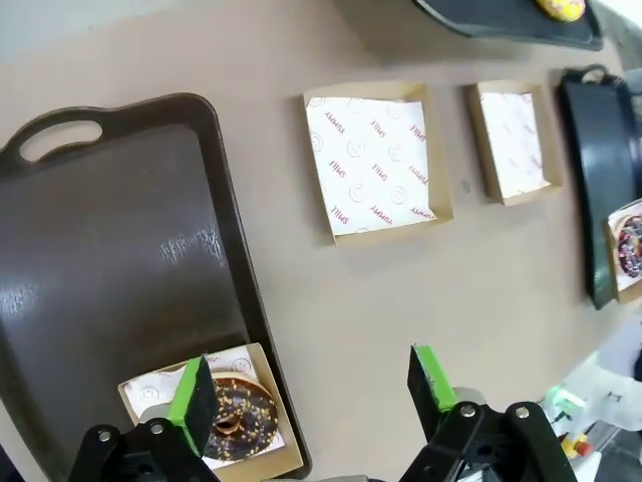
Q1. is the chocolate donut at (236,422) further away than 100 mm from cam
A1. yes

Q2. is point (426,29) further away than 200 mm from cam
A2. yes

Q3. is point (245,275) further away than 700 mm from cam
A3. no

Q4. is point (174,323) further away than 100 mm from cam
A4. yes

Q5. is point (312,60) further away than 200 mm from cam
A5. yes

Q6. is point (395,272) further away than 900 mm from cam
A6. no

